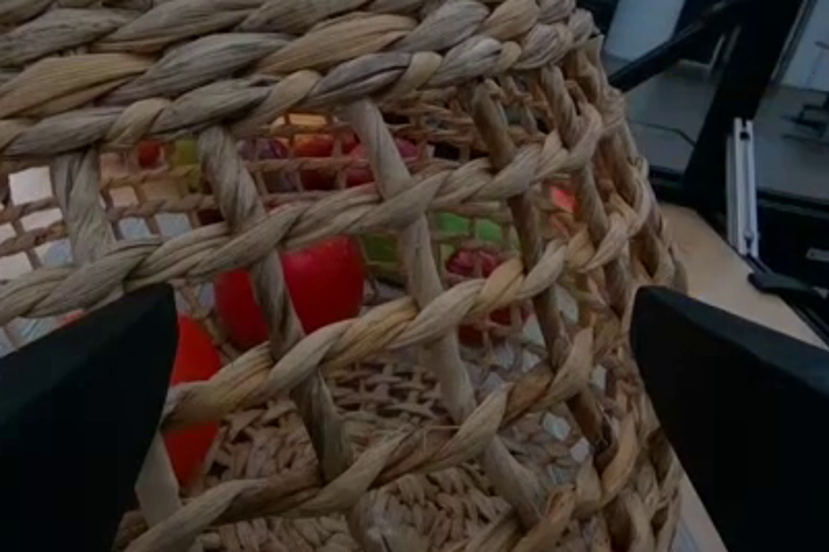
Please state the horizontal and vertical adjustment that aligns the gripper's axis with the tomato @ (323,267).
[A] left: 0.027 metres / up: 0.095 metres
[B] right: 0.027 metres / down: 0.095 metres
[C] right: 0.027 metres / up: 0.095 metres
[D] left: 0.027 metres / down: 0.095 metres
[D] left: 0.027 metres / down: 0.095 metres

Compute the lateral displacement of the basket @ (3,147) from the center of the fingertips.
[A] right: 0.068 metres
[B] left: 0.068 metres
[B] left: 0.068 metres

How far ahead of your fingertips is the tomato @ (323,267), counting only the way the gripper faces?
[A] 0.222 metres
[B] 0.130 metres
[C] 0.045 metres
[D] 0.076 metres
[A] 0.222 metres

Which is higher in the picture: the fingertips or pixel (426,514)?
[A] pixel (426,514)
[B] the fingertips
[B] the fingertips

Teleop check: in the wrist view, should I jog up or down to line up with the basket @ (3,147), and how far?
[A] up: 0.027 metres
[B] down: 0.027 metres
[A] up: 0.027 metres

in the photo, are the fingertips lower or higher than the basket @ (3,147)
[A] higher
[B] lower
[B] lower

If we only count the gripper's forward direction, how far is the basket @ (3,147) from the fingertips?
0.009 metres

